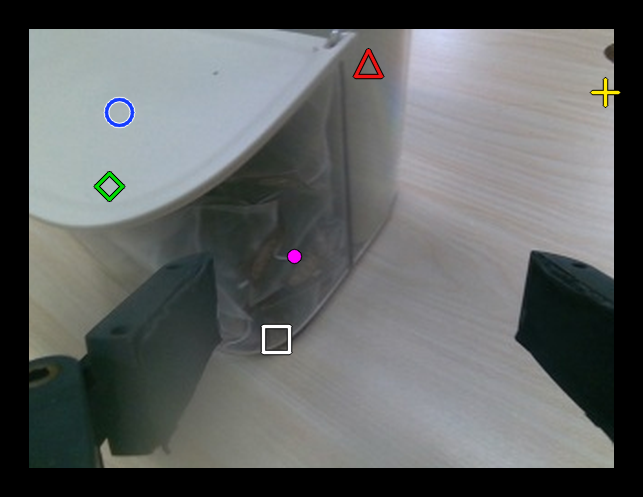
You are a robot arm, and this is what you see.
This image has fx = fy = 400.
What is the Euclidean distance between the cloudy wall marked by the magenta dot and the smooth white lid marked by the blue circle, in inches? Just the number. 3.0
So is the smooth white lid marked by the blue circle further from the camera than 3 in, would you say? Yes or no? Yes.
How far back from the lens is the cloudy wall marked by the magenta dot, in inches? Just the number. 6.1
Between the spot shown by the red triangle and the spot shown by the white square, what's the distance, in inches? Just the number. 4.7
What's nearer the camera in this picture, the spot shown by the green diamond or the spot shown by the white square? spot shown by the green diamond
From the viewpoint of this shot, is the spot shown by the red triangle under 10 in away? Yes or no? Yes.
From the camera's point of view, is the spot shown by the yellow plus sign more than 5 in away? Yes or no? Yes.
